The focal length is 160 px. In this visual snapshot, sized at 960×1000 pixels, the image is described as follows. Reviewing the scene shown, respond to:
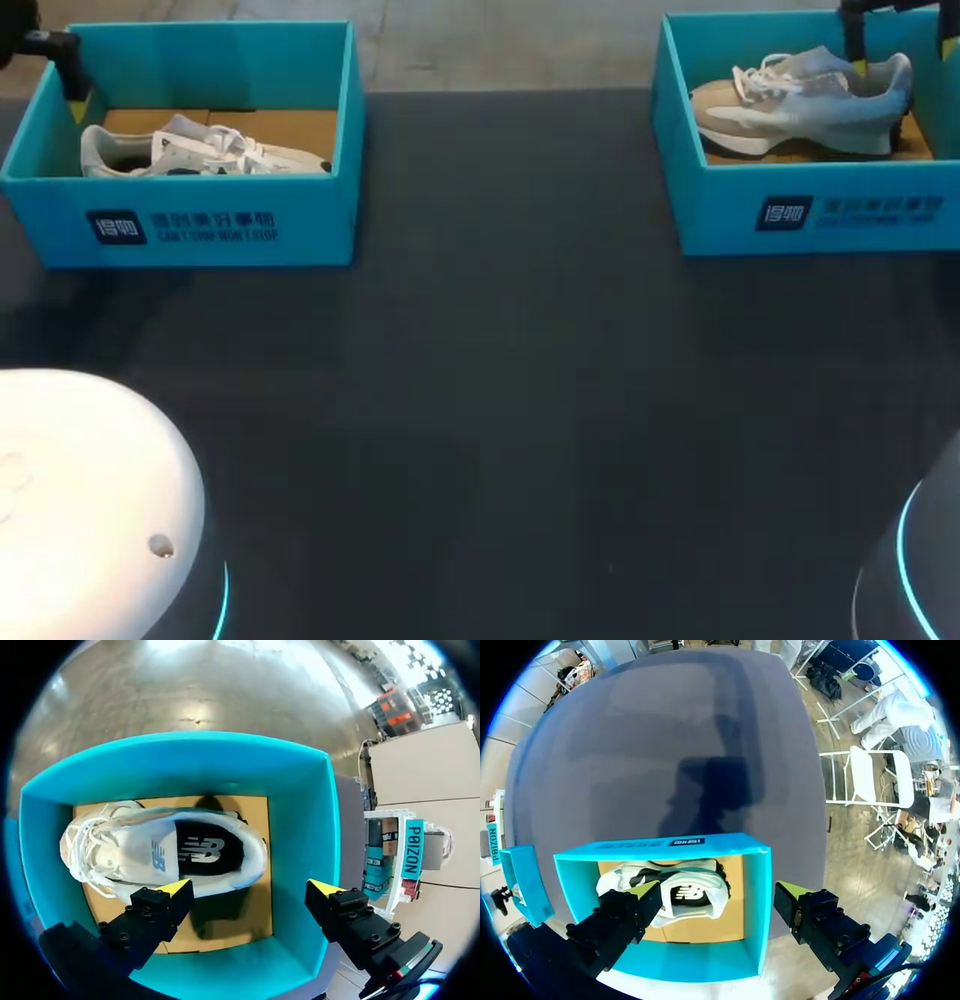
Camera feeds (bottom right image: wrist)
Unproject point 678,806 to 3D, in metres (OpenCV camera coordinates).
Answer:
(-0.083, -0.036, 0.317)

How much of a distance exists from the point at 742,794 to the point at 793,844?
168 millimetres

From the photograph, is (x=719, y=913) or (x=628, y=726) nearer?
(x=719, y=913)

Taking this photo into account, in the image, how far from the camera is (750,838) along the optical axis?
257 millimetres

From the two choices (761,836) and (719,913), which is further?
(761,836)

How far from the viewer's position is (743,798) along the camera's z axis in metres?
0.327

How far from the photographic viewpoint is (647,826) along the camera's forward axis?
313 millimetres

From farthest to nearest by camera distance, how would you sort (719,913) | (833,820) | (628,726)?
(833,820)
(628,726)
(719,913)

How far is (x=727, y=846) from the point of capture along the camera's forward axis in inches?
8.23

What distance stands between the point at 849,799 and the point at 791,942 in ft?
5.470

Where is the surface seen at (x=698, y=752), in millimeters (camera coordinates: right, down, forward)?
(-45, -151, 313)

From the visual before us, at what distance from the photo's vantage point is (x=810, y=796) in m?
0.340

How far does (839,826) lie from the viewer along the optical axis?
3.987ft

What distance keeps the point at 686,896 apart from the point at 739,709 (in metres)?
0.436

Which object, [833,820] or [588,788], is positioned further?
[833,820]

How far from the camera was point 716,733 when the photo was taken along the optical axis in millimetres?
314

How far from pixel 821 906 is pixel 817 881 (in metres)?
0.385

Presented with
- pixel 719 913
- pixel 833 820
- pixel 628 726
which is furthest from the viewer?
pixel 833 820

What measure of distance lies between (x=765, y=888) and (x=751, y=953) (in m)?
0.225

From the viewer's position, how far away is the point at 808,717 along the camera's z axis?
329mm

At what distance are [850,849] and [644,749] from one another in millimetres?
1905

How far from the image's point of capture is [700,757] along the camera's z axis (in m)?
0.314

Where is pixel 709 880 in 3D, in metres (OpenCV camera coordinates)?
(-0.016, 0.094, 0.250)
